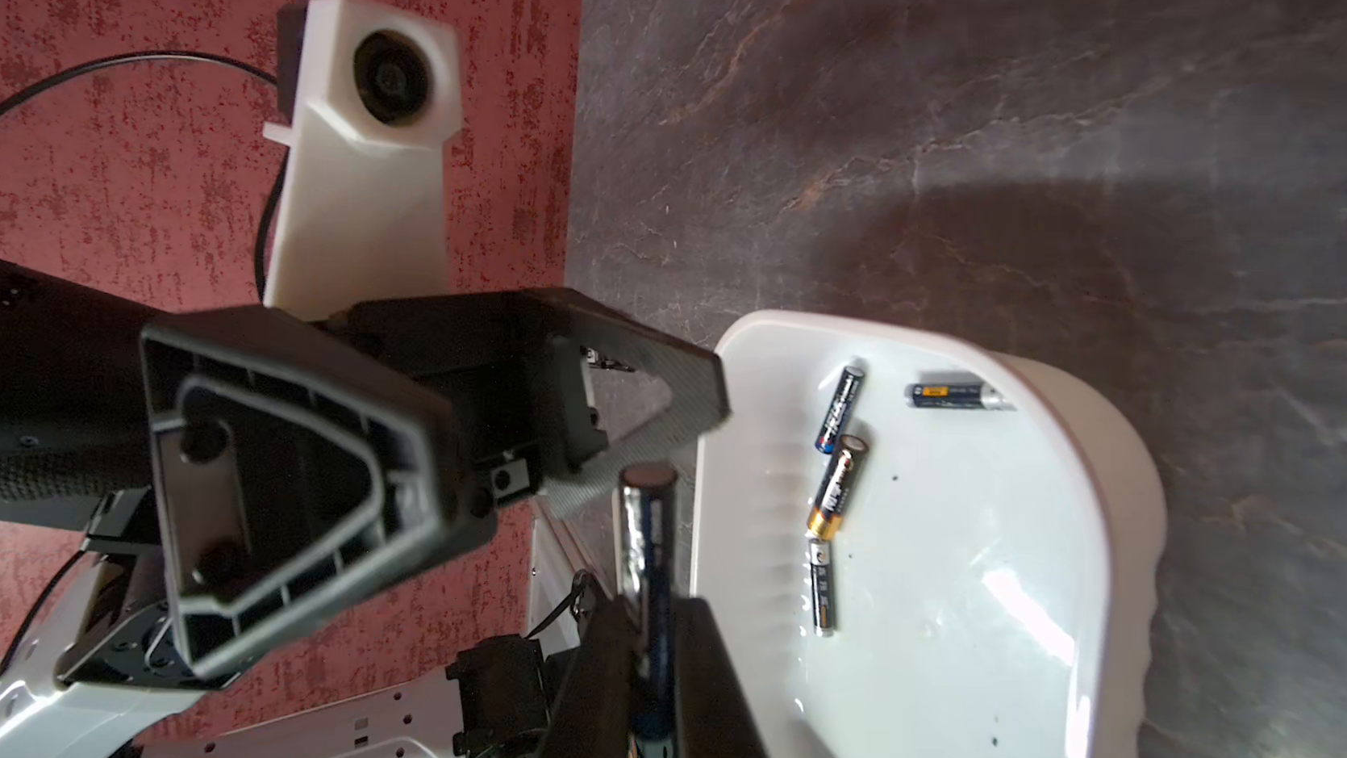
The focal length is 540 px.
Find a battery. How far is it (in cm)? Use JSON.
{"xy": [837, 416], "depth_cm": 25.8}
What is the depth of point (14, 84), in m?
0.46
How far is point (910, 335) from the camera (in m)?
0.16
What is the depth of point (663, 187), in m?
0.43
